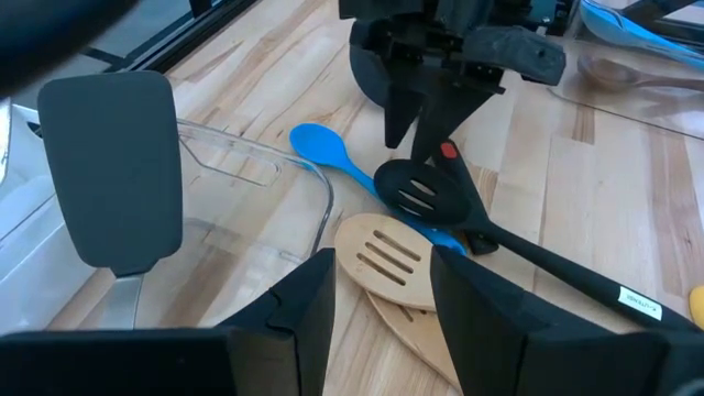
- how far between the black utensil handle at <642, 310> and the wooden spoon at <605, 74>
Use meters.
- 0.306 m
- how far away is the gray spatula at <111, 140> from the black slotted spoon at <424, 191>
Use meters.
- 0.221 m
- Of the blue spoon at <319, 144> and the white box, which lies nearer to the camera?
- the white box
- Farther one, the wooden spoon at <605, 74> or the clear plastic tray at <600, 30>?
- the wooden spoon
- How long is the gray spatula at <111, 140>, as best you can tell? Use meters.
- 0.139 m
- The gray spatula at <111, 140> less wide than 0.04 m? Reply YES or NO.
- NO
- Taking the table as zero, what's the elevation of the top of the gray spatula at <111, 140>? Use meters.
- 0.126 m
